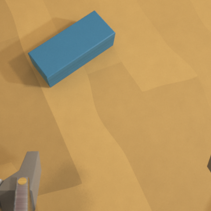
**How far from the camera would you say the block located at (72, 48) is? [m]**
0.25 meters

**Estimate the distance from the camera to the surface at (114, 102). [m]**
0.26 meters

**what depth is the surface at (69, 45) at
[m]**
0.25 meters

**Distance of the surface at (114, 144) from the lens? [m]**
0.25 meters

